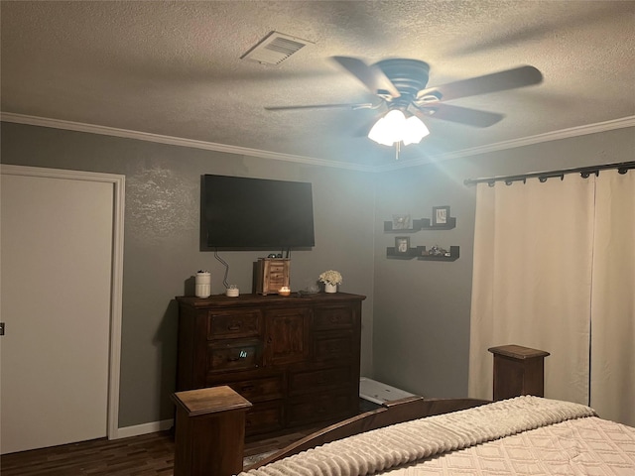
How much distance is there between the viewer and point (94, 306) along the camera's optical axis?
371cm

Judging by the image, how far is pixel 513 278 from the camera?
3.73 m

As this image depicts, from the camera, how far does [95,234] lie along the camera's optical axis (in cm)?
370

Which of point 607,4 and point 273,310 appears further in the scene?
point 273,310

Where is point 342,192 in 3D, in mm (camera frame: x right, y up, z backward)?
(253, 452, -4914)

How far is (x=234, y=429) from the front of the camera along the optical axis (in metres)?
1.27

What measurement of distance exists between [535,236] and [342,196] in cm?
192

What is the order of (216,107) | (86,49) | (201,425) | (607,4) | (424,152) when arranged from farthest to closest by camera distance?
1. (424,152)
2. (216,107)
3. (86,49)
4. (607,4)
5. (201,425)

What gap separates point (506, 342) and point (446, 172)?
5.09ft

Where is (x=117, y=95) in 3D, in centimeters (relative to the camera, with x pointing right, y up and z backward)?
(-115, 82, -283)

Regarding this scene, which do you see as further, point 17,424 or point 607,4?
point 17,424

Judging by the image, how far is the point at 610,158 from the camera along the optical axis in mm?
3234

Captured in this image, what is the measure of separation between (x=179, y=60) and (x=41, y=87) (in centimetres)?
100

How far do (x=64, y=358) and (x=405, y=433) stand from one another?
297 centimetres

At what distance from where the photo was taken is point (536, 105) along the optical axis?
2855mm

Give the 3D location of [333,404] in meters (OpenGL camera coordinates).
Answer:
(0.14, -1.43, -4.21)

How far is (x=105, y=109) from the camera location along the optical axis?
3.13 m

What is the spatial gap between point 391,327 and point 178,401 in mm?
3769

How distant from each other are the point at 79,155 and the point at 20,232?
0.68 meters

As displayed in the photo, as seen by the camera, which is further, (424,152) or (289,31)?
(424,152)

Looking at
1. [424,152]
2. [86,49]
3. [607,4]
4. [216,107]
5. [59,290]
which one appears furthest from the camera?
[424,152]

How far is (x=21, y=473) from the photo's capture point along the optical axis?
318 centimetres

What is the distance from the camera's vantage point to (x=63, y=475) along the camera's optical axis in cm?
317
